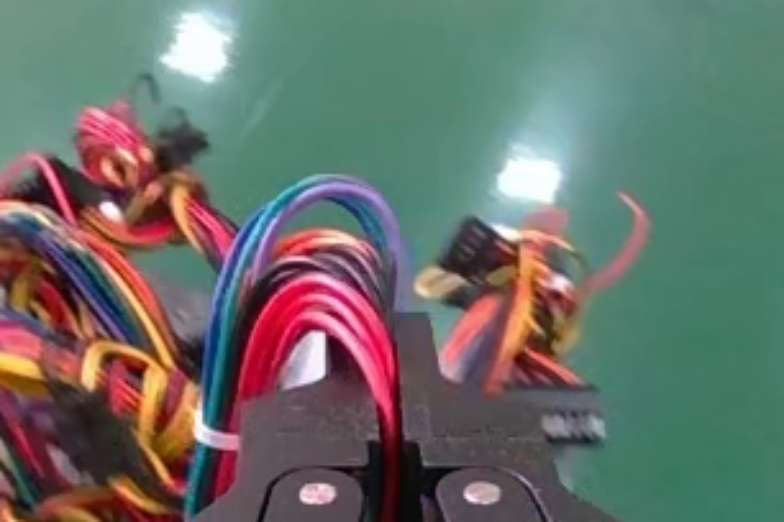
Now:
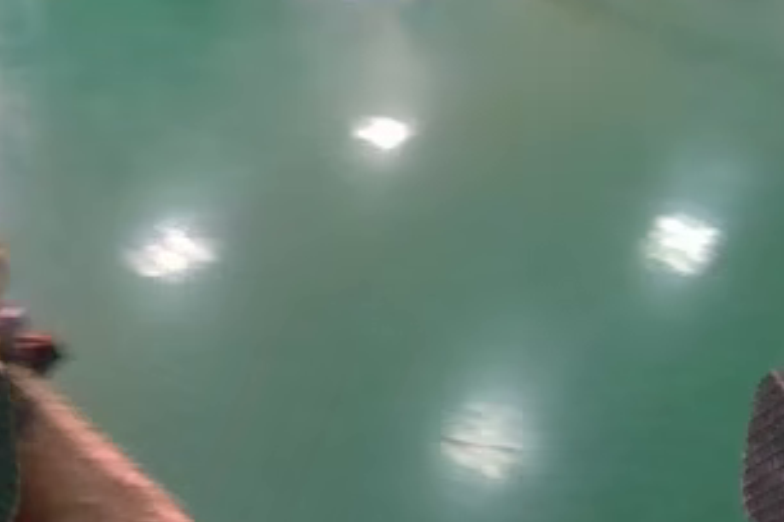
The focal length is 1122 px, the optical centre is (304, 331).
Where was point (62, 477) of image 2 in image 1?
out of view
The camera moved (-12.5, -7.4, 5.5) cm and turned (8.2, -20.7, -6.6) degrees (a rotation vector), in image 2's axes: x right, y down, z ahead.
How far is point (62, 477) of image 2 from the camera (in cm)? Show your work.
Match in image 1: out of view, so can't triangulate
Estimated depth ≈ 49.1 cm
